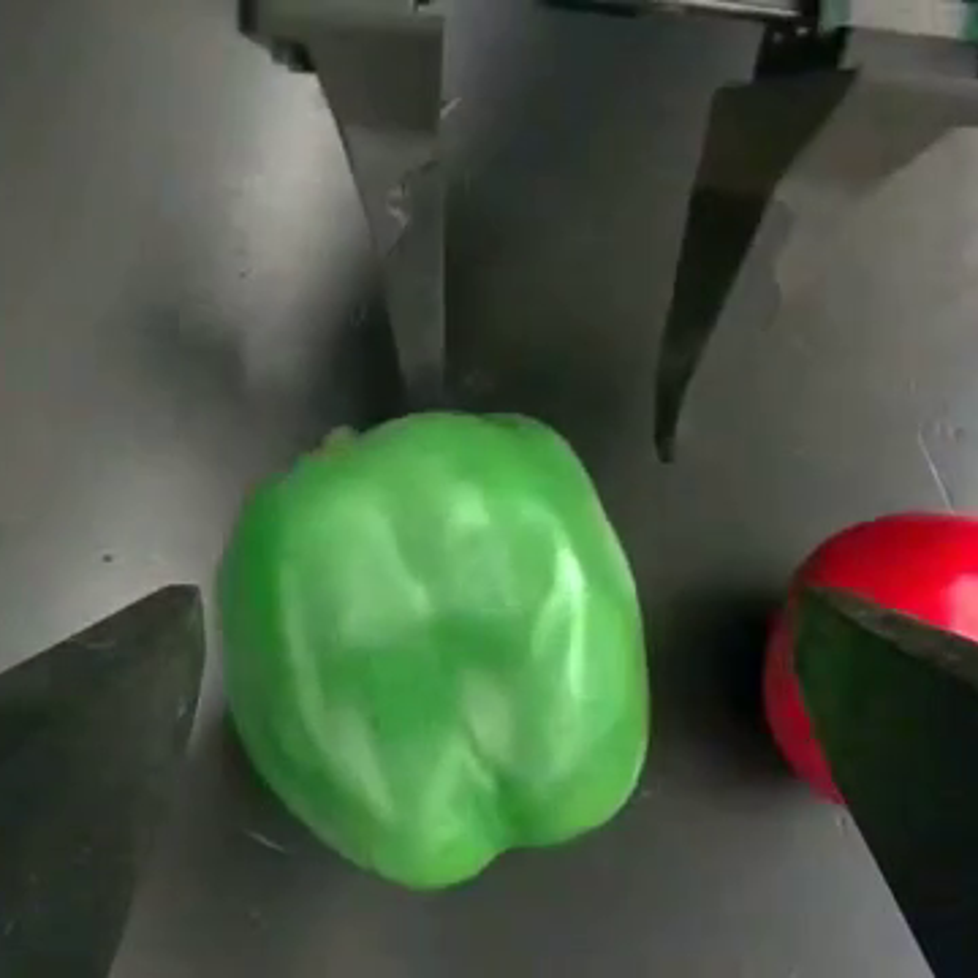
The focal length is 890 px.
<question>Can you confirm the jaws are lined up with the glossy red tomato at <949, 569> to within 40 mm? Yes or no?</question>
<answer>No</answer>
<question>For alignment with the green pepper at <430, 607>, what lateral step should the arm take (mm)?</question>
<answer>left 12</answer>
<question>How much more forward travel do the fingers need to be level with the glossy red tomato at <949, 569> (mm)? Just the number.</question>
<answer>61</answer>
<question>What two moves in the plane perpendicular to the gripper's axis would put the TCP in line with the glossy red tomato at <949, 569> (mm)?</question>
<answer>right 91, then down 21</answer>
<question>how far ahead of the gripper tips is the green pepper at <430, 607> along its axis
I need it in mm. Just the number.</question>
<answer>27</answer>
